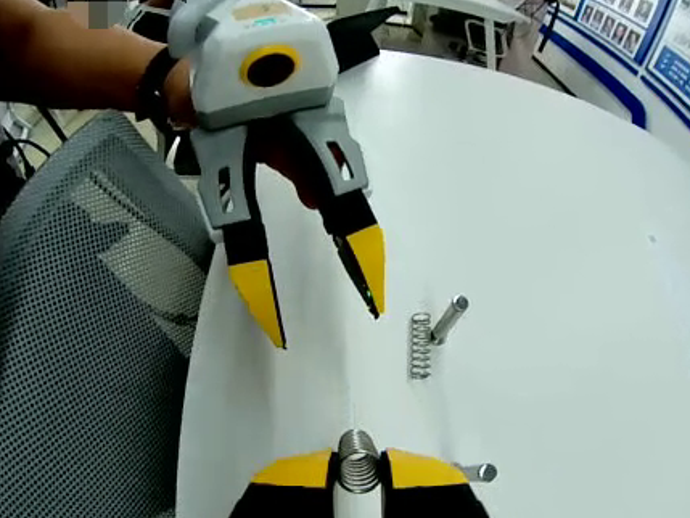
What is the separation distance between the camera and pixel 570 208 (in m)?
0.372

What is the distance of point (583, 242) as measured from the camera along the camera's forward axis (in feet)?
1.113

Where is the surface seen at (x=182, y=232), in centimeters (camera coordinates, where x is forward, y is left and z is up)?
(28.8, 14.9, 2.7)

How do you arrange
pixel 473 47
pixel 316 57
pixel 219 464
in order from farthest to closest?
pixel 473 47
pixel 219 464
pixel 316 57

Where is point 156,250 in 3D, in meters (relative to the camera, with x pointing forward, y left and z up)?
(0.260, 0.161, 0.011)

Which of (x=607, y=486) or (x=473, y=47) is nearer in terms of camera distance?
(x=607, y=486)

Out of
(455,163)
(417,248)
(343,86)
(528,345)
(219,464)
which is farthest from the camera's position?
(343,86)

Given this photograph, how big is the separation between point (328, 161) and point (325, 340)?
0.137 metres

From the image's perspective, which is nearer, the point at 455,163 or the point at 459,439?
the point at 459,439

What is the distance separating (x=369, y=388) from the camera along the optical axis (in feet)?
0.767

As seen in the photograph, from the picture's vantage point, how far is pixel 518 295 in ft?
0.945

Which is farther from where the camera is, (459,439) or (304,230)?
(304,230)

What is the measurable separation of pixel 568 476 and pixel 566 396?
0.072 metres

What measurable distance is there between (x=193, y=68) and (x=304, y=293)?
7.56 inches

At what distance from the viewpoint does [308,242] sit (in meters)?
0.310

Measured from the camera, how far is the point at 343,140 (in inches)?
7.26

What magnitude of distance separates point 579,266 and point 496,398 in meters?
0.198

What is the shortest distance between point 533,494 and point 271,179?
15.27 inches

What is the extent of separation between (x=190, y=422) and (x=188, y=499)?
59 mm

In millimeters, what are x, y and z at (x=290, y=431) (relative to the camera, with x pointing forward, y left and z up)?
(212, 39, -119)

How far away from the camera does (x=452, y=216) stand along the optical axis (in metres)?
0.340

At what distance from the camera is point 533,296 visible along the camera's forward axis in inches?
11.35

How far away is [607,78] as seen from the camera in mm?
1930
